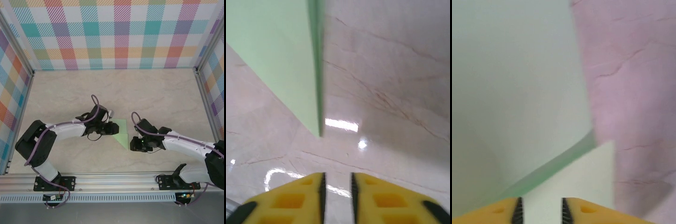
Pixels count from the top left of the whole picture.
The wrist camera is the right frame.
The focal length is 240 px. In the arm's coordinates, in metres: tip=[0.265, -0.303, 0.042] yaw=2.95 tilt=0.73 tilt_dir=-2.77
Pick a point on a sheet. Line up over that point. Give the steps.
Sheet: at (483, 84)
Where the gripper would land: (506, 188)
Offset right in the image ≈ -0.011 m
Offset up in the image ≈ 0.050 m
Image right, in the arm's axes = (cos(yaw), sin(yaw)) = (cos(2.95), sin(2.95)) = (-0.982, 0.190)
Image up, in the arm's axes = (-sin(yaw), cos(yaw)) = (-0.190, -0.982)
Move = offset right * image right + offset up * image up = -0.011 * (-0.982, 0.190) + 0.050 * (-0.190, -0.982) = (0.001, -0.051) m
Target = tip + move = (0.265, -0.303) + (0.001, -0.051) = (0.266, -0.354) m
Distance to move = sqrt(0.001^2 + (-0.051)^2) = 0.051 m
Lined up to begin with (within 0.02 m)? 0.051 >= 0.02, so no
